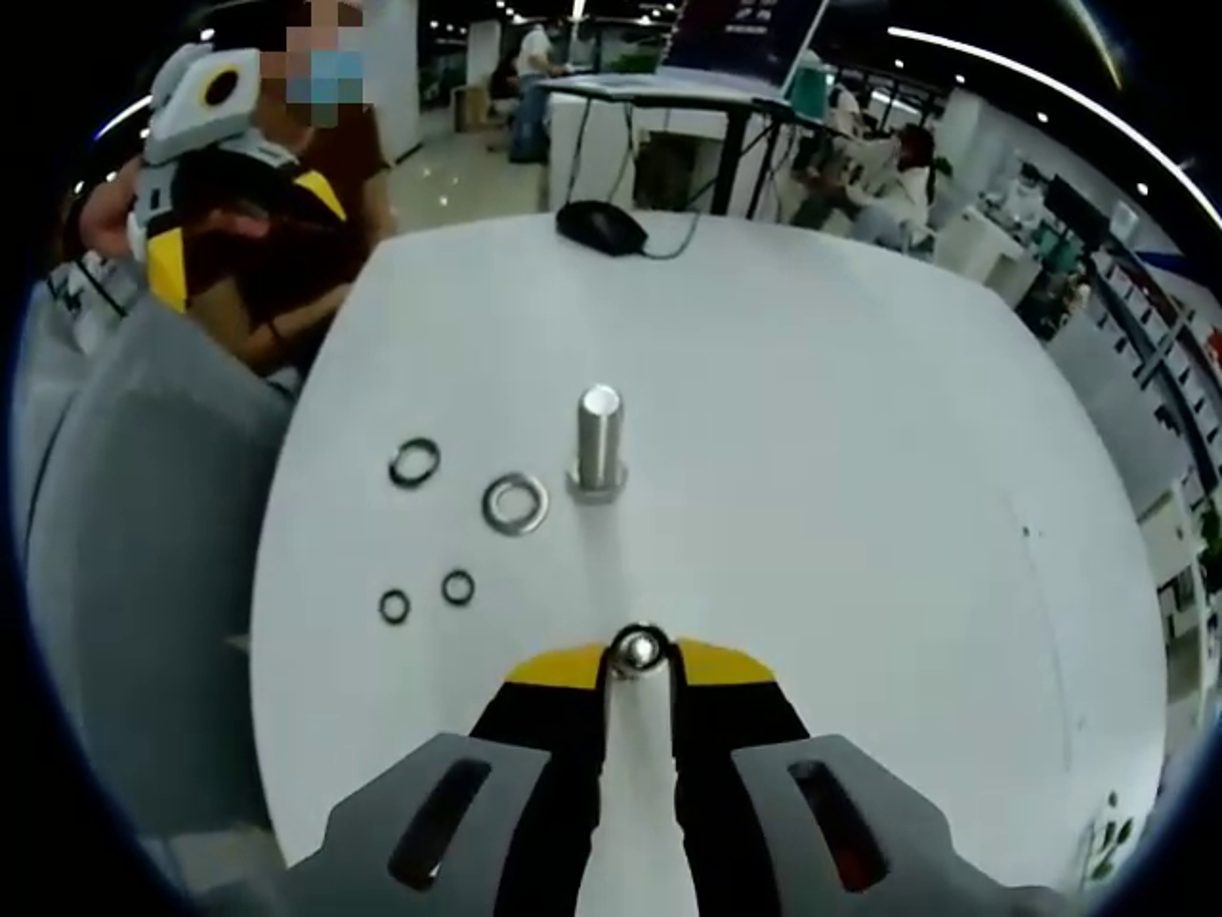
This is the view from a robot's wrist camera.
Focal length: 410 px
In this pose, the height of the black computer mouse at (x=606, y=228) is 3.4 cm.
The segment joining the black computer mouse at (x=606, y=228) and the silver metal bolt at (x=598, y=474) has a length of 28.6 cm.
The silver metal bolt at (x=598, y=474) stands 6.8 cm high.
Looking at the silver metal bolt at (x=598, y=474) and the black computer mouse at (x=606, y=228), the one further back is the black computer mouse.
